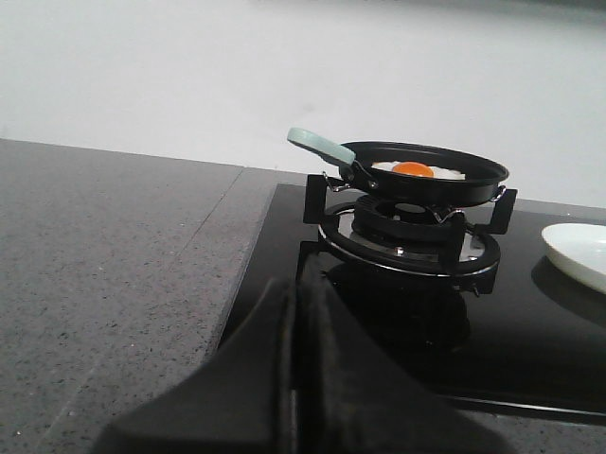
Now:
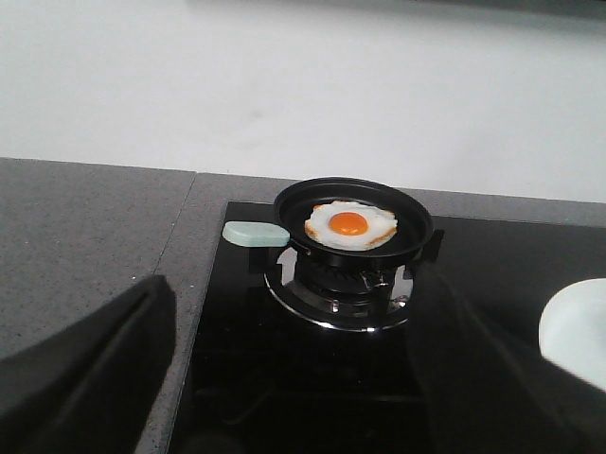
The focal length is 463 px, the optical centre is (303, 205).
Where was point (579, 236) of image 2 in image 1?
out of view
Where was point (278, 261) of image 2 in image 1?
[335, 214]
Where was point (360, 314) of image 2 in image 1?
[429, 259]
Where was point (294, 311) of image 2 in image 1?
[355, 256]
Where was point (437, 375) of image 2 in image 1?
on the gripper
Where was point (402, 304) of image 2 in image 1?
[474, 258]
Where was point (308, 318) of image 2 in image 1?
[371, 261]
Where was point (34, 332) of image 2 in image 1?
[78, 251]
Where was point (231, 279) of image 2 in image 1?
[284, 232]
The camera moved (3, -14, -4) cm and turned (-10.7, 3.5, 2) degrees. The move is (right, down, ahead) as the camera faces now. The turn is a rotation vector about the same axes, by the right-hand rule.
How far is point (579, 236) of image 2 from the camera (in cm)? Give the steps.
In image 1: out of view, so can't triangulate
Estimated depth ≈ 67.1 cm
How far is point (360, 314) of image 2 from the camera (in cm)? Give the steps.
In image 1: (429, 259)
Lens distortion: small
With the camera's turn undone = (429, 259) rotated by (10.7, -3.5, -2) degrees = (399, 168)
Disparity in y = 168 − 314 = -146 px
Pixels from centre = 168 − 205 = -37 px
Depth = (focal length × move down − pixels from centre × move ahead) ÷ disparity = (463 × (-14) − (-37) × (-4)) ÷ (-146) = (-6482 − 148) ÷ (-146) = -6630 ÷ (-146) = 45.4 cm
